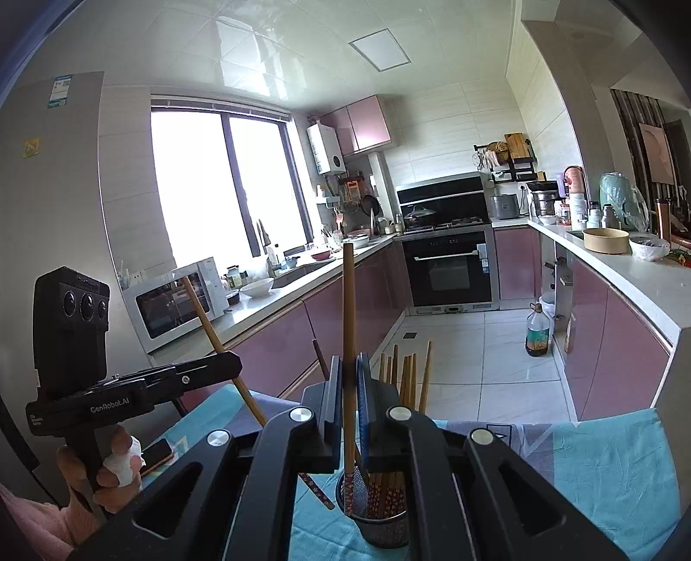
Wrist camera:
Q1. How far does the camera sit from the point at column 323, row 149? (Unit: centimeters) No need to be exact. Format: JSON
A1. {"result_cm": 229}

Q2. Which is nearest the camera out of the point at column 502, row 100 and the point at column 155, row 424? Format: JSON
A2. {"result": "point at column 155, row 424"}

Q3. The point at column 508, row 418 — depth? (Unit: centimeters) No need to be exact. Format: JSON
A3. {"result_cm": 104}

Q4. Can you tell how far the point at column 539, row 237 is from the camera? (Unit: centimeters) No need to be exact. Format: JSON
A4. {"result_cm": 152}

